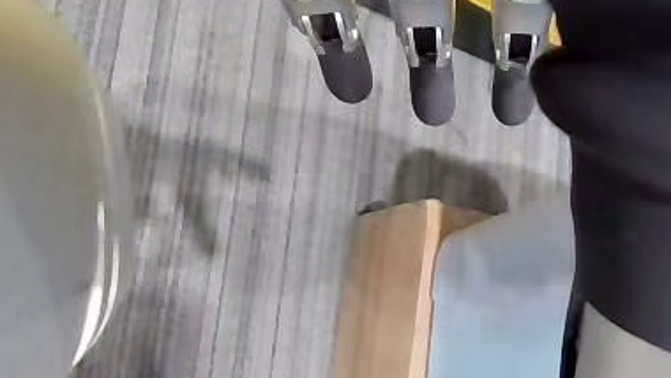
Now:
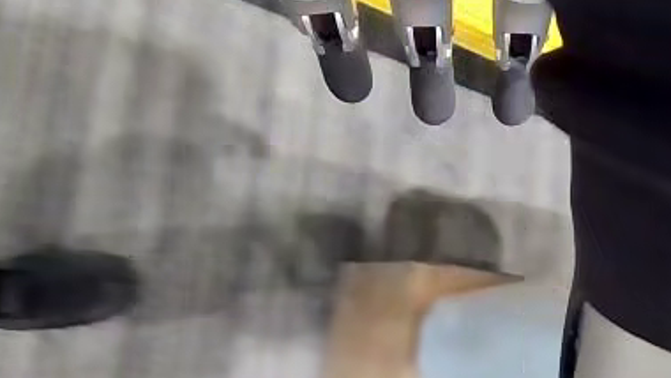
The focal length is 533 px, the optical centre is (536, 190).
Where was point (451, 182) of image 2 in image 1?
[457, 146]
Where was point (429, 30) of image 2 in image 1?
on the gripper
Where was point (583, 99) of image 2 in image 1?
on the gripper
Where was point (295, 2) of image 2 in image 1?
on the gripper
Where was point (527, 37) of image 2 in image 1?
on the gripper
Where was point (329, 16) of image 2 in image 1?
on the gripper
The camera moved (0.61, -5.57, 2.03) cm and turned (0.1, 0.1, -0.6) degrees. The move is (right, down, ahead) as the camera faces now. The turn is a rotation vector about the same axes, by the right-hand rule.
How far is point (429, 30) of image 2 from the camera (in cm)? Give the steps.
Match in image 1: it moves with the camera, so can't triangulate
Estimated depth ≈ 15.4 cm
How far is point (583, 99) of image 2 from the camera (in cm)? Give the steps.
Match in image 1: it moves with the camera, so can't triangulate
Estimated depth ≈ 7.2 cm
